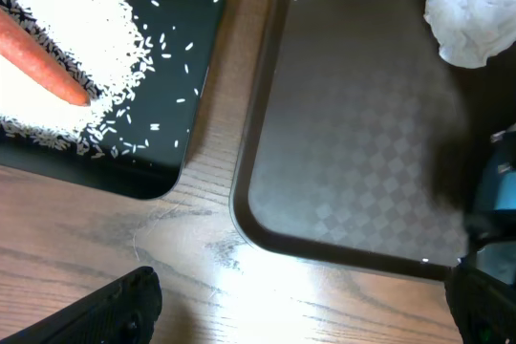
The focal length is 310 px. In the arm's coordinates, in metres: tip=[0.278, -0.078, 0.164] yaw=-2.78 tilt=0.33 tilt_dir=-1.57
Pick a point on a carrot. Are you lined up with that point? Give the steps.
Carrot: pixel (15, 46)
Spot straight below the gripper: (275, 181)
Gap right in the picture ≈ -0.178 m
Gap up in the picture ≈ 0.098 m
Picture right, in the arm's axes = (cos(yaw), sin(yaw)) = (cos(-2.78), sin(-2.78)) = (-0.935, -0.354)
Picture up, in the arm's axes = (-sin(yaw), cos(yaw)) = (0.354, -0.935)
Move = gap right × picture right + gap up × picture up = -0.178 × (-0.935, -0.354) + 0.098 × (0.354, -0.935) = (0.201, -0.029) m
Goal = tip + move = (0.278, -0.078) + (0.201, -0.029) = (0.479, -0.107) m
Distance to move = √(0.201² + (-0.029)²) = 0.203 m
Lined up (within 0.02 m)? 0.203 ≥ 0.02, so no
